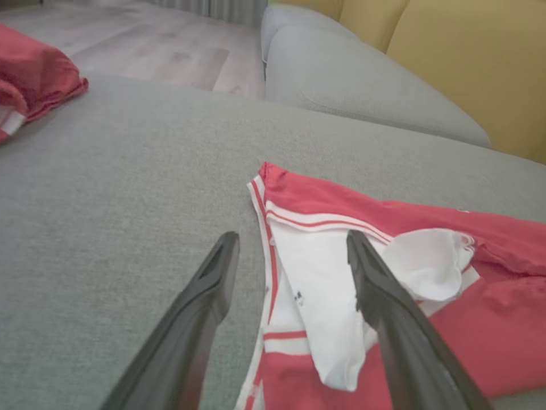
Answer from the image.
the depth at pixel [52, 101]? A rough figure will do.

29 centimetres.

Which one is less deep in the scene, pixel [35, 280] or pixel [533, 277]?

Pixel [35, 280].

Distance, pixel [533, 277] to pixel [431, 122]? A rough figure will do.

53 centimetres.

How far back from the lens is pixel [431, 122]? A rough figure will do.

65 centimetres.

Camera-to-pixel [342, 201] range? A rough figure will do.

23 centimetres.

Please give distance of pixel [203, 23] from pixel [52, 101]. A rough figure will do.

304 centimetres.

